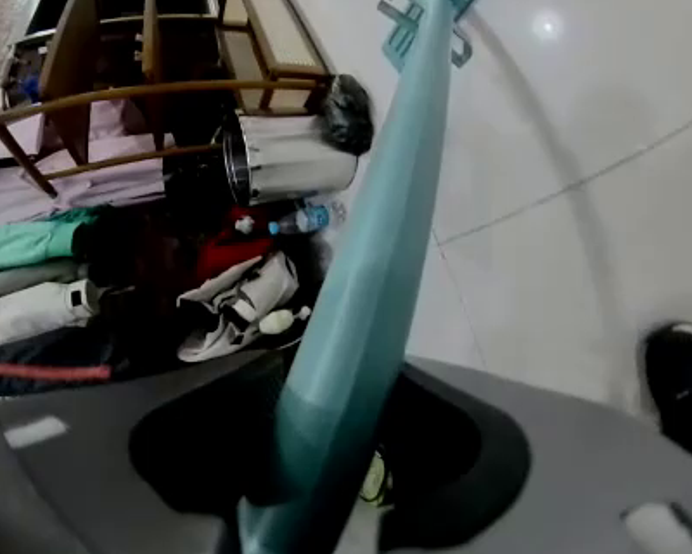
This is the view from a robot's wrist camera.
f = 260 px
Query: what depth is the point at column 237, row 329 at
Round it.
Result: 64cm.
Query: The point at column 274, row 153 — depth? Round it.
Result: 50cm.
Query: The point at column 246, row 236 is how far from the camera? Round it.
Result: 70cm.
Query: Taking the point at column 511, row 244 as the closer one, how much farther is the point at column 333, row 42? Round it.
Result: 12cm.
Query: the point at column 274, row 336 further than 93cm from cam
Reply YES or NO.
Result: NO.
